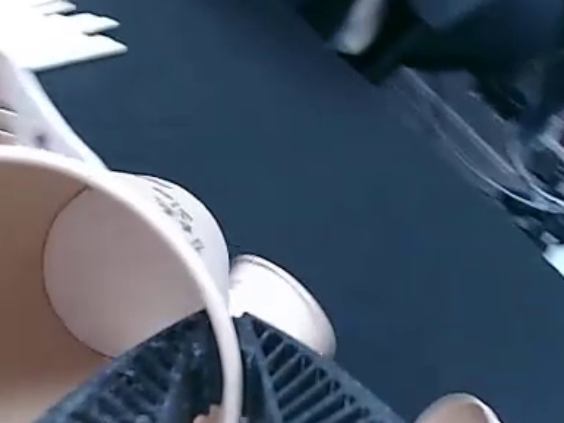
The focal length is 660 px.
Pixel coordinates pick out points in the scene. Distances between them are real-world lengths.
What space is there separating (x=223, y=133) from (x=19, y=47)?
0.480 feet

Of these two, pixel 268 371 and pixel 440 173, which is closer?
pixel 268 371

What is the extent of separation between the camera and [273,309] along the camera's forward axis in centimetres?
34.1

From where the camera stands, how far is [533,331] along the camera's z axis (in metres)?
0.49

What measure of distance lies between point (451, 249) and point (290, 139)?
146 mm

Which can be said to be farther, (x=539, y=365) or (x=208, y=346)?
(x=539, y=365)

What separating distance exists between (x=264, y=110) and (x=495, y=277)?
0.704 ft

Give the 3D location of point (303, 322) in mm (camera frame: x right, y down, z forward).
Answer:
(11, 58, 345)

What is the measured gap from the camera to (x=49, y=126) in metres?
0.26

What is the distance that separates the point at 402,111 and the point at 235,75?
0.473 ft

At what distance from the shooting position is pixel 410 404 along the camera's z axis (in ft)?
1.41

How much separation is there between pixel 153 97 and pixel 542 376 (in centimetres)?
33.9

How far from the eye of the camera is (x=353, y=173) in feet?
1.64

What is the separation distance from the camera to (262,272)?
358 mm

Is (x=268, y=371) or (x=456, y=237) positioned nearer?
(x=268, y=371)

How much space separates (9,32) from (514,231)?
1.317ft

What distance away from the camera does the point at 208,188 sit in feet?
1.47

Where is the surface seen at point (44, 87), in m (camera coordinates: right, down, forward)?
(-0.156, -0.082, 0.435)

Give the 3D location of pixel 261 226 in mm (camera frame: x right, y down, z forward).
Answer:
(-14, 10, 448)

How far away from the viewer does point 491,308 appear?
48.9 centimetres

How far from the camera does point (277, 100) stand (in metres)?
0.51
